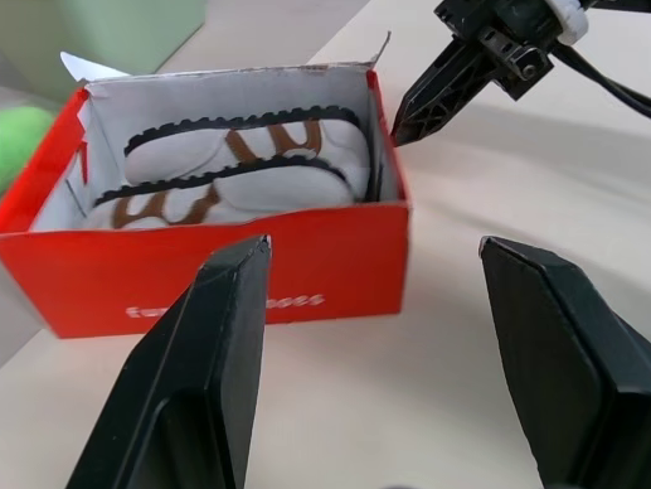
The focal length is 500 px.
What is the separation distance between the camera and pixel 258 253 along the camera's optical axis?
0.302ft

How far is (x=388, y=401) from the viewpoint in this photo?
0.794ft

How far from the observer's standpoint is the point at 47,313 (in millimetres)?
260

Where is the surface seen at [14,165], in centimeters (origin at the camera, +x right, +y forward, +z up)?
(-22.0, 35.3, 5.6)

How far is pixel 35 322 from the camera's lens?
0.953 feet

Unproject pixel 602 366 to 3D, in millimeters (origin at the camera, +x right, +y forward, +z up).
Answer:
(35, 62, -15)

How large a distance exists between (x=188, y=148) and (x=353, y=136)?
3.95 inches

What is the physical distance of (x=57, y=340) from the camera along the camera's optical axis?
0.28 metres

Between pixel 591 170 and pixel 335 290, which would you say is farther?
pixel 591 170

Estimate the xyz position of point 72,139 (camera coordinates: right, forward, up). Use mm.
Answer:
(-150, 296, 63)

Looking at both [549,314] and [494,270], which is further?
[494,270]

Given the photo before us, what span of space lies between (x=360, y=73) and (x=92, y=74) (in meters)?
0.18

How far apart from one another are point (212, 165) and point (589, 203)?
0.834ft

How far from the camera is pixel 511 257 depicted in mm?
88

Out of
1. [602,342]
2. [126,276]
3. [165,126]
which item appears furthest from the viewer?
[165,126]

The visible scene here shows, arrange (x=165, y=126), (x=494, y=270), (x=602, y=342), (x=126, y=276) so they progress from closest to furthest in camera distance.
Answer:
(x=602, y=342) → (x=494, y=270) → (x=126, y=276) → (x=165, y=126)

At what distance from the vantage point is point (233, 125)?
0.32 meters

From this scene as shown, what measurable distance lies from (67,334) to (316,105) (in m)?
0.20

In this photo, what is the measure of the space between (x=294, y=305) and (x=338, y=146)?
0.326 ft

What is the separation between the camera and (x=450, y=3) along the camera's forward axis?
0.26 m

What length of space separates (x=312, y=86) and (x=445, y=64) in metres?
0.09

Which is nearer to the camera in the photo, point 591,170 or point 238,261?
point 238,261

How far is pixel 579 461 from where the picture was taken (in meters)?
0.07
